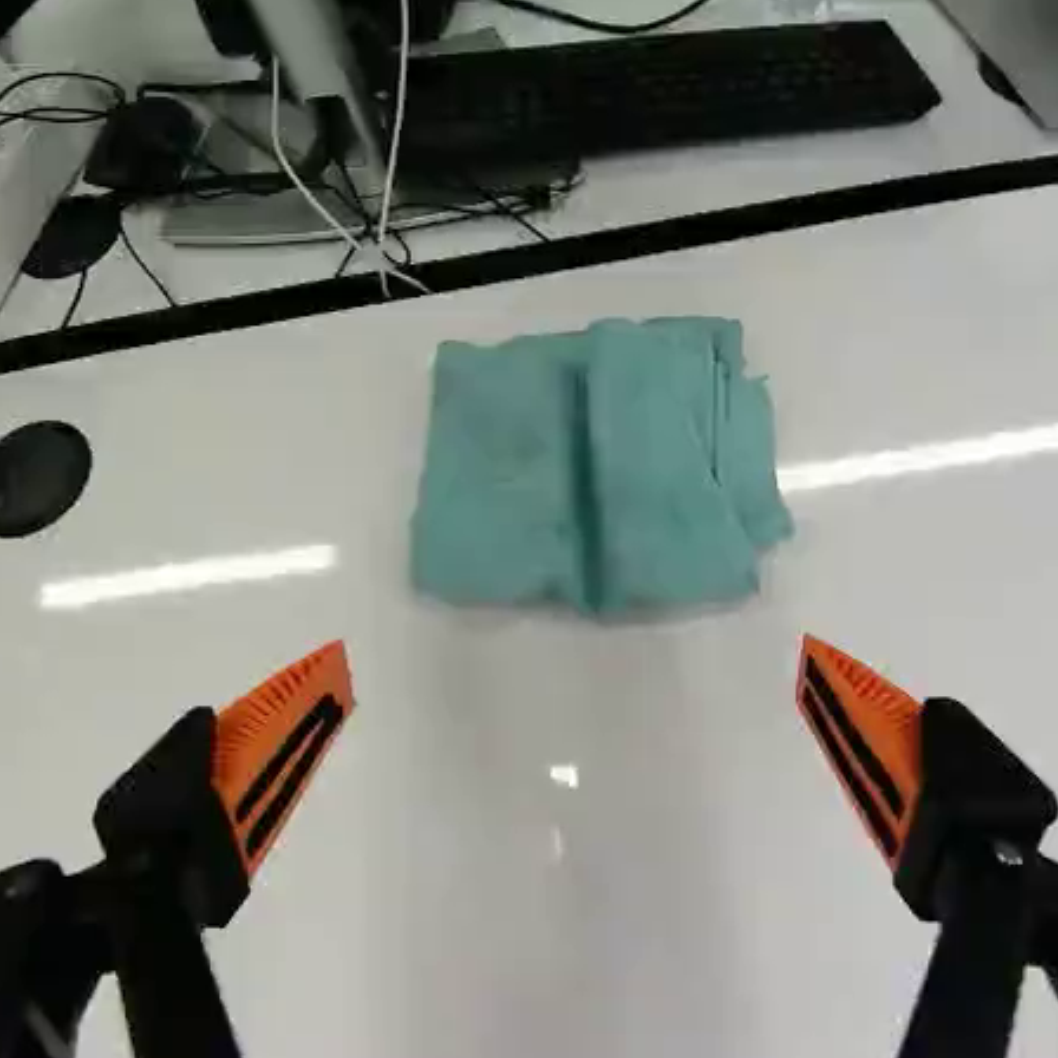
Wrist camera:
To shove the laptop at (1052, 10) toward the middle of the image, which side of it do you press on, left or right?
Right.
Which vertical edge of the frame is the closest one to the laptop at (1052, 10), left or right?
Right.
